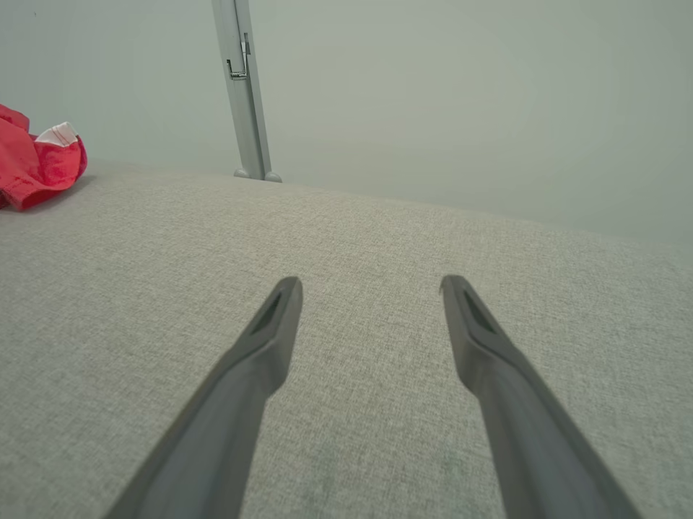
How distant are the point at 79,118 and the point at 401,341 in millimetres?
989

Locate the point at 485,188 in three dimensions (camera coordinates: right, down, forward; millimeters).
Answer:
(229, -117, 582)

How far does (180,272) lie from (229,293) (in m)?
0.041

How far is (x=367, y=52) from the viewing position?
1.780 ft

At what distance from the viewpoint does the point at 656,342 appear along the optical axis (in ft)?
0.566

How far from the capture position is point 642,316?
190mm

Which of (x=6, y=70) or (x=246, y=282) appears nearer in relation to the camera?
(x=246, y=282)

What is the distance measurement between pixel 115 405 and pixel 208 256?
0.109 meters

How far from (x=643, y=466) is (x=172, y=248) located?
27.3 cm

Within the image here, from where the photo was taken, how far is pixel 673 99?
0.428m

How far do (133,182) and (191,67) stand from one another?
399 millimetres

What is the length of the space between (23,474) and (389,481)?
0.134 metres

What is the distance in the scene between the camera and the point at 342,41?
549 millimetres

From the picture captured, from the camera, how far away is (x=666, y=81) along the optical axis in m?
0.422

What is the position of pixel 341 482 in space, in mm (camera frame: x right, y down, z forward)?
(-2, 78, 123)

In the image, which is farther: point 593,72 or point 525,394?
point 593,72

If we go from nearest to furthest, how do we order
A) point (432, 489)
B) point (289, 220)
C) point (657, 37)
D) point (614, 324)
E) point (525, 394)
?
1. point (525, 394)
2. point (432, 489)
3. point (614, 324)
4. point (289, 220)
5. point (657, 37)

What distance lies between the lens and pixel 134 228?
0.274m

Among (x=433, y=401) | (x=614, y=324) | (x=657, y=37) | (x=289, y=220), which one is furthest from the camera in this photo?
(x=657, y=37)

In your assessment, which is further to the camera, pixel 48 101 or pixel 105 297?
pixel 48 101

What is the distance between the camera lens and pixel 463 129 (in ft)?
1.800

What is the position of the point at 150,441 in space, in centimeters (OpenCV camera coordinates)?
(-7.5, 7.0, 13.7)

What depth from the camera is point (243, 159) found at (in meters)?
0.729
